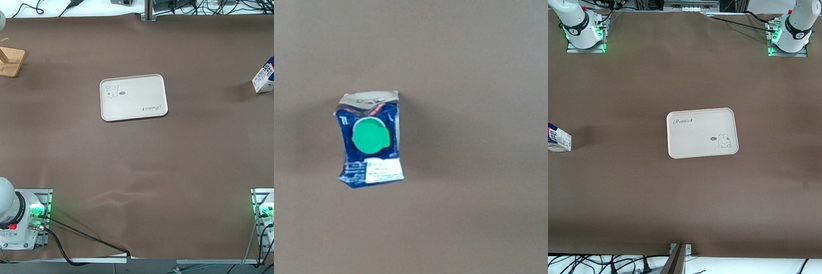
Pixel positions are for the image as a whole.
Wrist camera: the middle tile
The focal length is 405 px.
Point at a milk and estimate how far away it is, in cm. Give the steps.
Pixel: (369, 141)
Opposite edges: (343, 140), (399, 136)
Apparent size = √((399 - 343)² + (140 - 136)²) = 56 px
Real size ≈ 5.3 cm
Distance from the camera = focal length · real size / apparent size = 405 · 5.3 / 56 = 38.3 cm
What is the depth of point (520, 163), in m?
0.58
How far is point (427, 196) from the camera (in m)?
0.59
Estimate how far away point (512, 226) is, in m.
0.61
